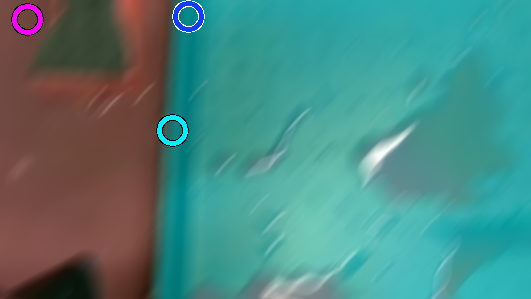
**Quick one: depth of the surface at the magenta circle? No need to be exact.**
284 millimetres

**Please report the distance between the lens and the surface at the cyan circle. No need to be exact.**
260 millimetres

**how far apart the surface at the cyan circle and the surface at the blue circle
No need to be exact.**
72 millimetres

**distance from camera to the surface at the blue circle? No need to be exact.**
282 millimetres

